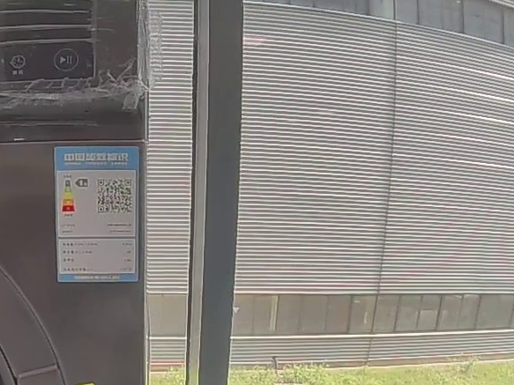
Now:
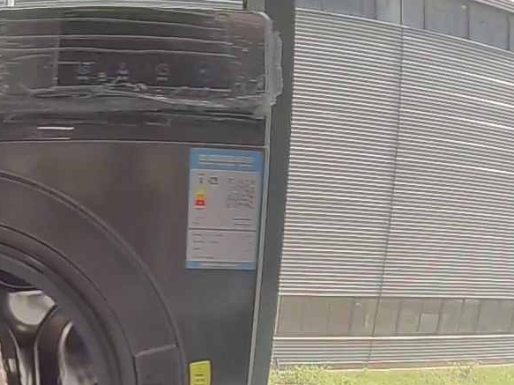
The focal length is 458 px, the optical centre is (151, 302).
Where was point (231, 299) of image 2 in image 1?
[115, 315]
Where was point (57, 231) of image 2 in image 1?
out of view
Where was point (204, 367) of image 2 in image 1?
out of view
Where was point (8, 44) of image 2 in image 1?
out of view
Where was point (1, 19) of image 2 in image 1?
out of view
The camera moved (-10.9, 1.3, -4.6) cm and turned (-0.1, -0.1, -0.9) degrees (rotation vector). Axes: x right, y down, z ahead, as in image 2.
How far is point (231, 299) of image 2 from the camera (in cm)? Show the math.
In image 1: (115, 315)
Lens distortion: small
Without the rotation = (115, 315) rotated by (0.1, 0.1, 0.9) degrees = (116, 314)
Disparity in x = 116 - 231 = -115 px
Pixels from centre = 116 - 151 = -35 px
Depth = (focal length × move right - pixels from centre × move ahead) / disparity = (458 × (-10.9) - (-35) × (-4.6)) / (-115) = (-4992.2 - 161) / (-115) = -5153.2 / (-115) = 44.8 cm
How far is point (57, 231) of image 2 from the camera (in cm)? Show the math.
In image 1: out of view, so can't triangulate
Estimated depth ≈ 42.1 cm
